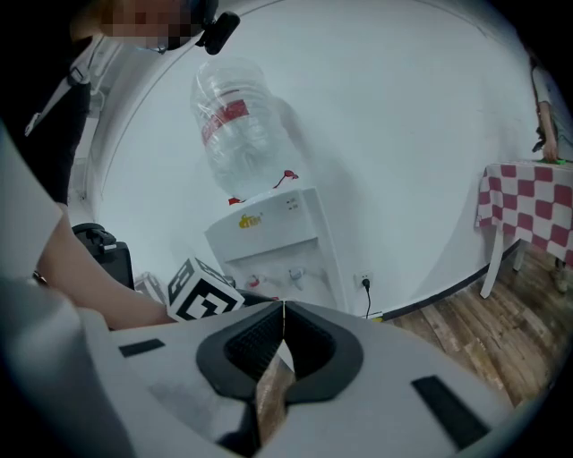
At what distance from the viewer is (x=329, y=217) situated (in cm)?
49.9

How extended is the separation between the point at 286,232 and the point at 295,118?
1.462 ft

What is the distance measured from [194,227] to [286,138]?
2.125 ft

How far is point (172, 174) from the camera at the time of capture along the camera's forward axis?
23.44 inches

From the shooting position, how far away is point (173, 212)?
2.183 feet

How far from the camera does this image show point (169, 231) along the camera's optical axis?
718 millimetres

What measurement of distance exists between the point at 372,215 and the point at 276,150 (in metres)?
0.411

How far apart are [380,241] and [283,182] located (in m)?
0.449

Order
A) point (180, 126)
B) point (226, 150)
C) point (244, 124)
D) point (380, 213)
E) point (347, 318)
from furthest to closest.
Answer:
point (180, 126)
point (380, 213)
point (226, 150)
point (244, 124)
point (347, 318)

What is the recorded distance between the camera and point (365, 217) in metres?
0.472

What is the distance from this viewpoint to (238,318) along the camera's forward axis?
0.073 meters

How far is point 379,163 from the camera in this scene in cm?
40.5

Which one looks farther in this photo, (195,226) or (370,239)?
(195,226)

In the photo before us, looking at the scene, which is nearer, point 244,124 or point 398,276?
point 244,124

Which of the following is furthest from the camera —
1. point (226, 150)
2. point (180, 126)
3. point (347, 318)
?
point (180, 126)

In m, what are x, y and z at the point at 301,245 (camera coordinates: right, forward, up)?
(0.029, 0.277, -0.033)

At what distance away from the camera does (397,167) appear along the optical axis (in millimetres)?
391

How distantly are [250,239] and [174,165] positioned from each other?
0.720 metres

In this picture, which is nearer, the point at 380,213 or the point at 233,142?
the point at 233,142

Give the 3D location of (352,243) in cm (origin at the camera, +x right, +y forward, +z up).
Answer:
(26.2, 51.2, -5.7)

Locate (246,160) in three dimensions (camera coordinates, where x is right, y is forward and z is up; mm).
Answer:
(-99, 304, 170)

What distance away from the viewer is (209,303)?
0.123 meters

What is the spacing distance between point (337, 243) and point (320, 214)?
32.2cm
